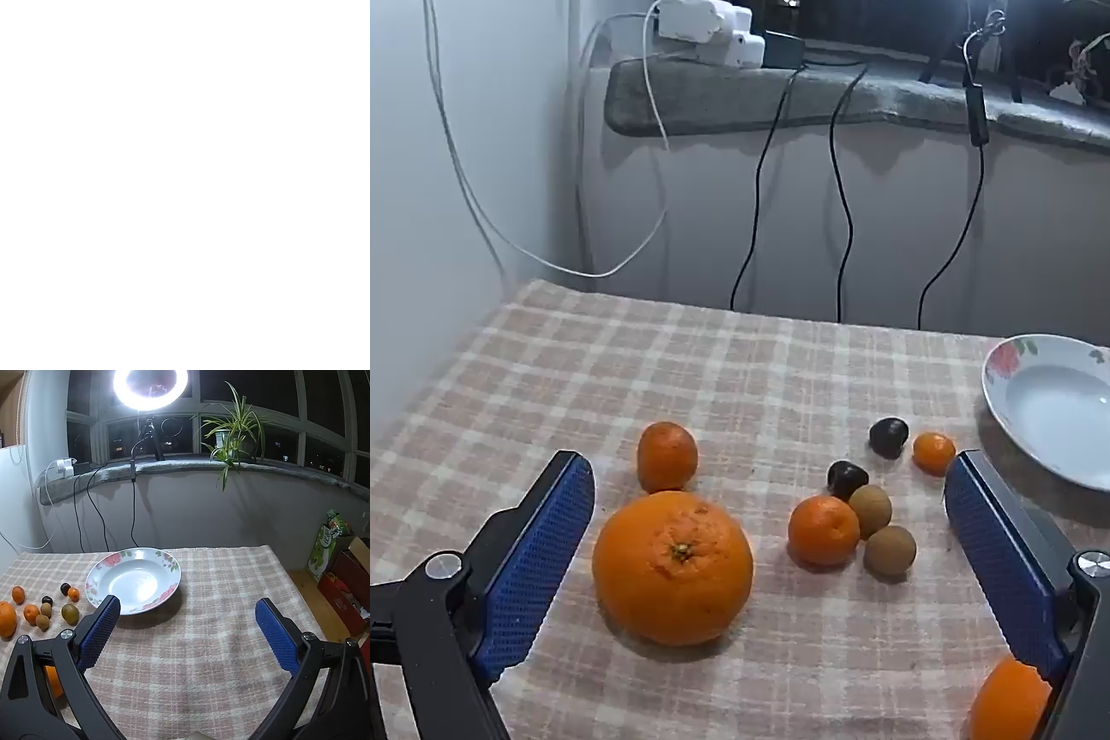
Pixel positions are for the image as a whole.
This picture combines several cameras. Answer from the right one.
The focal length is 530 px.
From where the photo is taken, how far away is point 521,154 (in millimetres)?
454

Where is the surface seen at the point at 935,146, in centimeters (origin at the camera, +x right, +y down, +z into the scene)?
(21.5, -24.3, 51.3)

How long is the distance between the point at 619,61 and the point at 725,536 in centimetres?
52.3

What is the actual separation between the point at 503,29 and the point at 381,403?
1.069 feet

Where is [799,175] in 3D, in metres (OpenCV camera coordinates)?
(0.066, -0.217, 0.558)

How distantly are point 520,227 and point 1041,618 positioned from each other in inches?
20.73

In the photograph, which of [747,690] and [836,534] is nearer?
[747,690]

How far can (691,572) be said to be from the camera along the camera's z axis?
8.23 inches

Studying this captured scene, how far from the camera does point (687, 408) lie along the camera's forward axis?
365 millimetres

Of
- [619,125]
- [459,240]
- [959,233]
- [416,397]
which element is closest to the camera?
[416,397]

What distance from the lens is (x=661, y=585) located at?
0.672ft

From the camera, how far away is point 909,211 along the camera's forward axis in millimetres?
565

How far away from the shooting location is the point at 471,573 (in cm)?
7.4

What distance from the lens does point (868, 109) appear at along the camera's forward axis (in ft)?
1.606

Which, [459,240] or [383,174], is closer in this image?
[383,174]

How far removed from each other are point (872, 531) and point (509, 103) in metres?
0.458

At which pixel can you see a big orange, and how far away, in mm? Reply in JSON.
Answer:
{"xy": [673, 567], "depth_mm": 208}

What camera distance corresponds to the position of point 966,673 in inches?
8.28
